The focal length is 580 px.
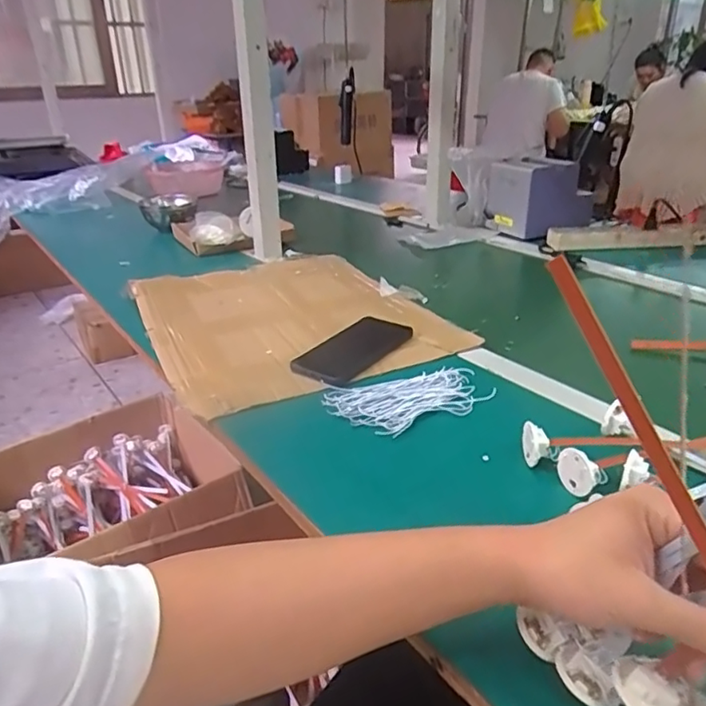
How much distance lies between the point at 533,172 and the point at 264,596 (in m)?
1.054

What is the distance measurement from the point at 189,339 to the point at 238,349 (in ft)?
0.277

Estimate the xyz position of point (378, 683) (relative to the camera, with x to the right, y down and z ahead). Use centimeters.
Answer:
(2.7, 35.3, 62.4)

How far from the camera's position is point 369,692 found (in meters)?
0.621

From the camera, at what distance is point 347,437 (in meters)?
0.581

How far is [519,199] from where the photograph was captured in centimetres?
120.5

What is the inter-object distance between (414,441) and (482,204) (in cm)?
86.3

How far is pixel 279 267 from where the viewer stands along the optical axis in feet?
3.499

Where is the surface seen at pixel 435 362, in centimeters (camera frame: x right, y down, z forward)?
(9.9, 1.2, 70.0)

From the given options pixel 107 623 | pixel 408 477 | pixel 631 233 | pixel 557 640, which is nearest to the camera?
pixel 107 623

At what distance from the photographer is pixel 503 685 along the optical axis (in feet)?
1.125

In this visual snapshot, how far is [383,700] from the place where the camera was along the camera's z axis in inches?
24.41

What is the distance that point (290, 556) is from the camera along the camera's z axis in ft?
1.107

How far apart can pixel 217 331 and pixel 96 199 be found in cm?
126.5

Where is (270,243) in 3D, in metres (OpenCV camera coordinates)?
(-0.170, -0.224, 1.197)

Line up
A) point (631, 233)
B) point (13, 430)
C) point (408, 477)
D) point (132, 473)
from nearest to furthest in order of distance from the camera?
point (408, 477)
point (631, 233)
point (132, 473)
point (13, 430)

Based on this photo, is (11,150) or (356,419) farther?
(11,150)

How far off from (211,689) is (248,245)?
0.973 m

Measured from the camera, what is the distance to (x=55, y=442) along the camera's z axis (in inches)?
58.71

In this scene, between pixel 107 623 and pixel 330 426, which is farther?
pixel 330 426

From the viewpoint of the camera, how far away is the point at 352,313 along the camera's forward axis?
0.836m

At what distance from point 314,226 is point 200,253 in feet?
1.998

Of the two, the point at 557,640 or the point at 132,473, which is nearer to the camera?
the point at 557,640
